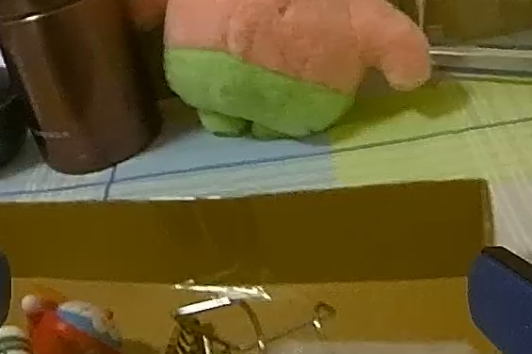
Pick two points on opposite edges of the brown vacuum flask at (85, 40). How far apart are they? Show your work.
Actual span ≈ 10.0 cm
Opposite edges: (9, 64), (129, 27)
Span in pixels = √((129 - 9)² + (64 - 27)²) = 126 px
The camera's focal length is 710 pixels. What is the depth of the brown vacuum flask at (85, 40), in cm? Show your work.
Distance from the camera = focal length × actual span / span in pixels = 710 × 10.0 / 126 = 56.3 cm
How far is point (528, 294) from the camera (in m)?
0.101
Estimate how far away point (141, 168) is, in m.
0.547
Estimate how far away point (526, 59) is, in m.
0.522
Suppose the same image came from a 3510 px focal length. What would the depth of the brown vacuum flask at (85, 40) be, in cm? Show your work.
Distance from the camera = focal length × actual span / span in pixels = 3510 × 10.0 / 126 = 278.6 cm
